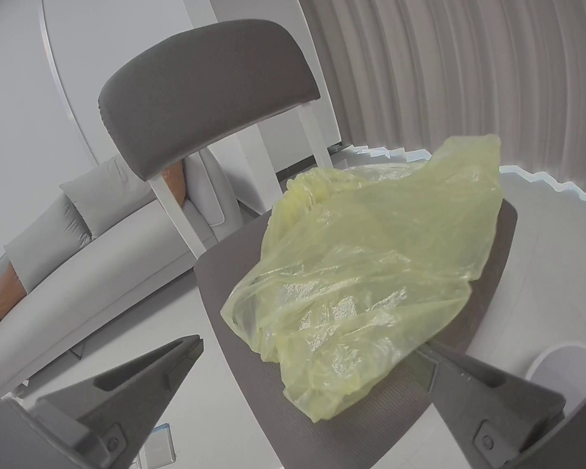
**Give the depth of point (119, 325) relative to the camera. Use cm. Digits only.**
94.6

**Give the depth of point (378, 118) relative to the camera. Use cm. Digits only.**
155.3

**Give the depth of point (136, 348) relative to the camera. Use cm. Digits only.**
78.3

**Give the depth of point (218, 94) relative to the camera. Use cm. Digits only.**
30.2

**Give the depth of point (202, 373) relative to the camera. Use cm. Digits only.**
62.2

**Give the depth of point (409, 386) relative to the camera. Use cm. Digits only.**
11.6

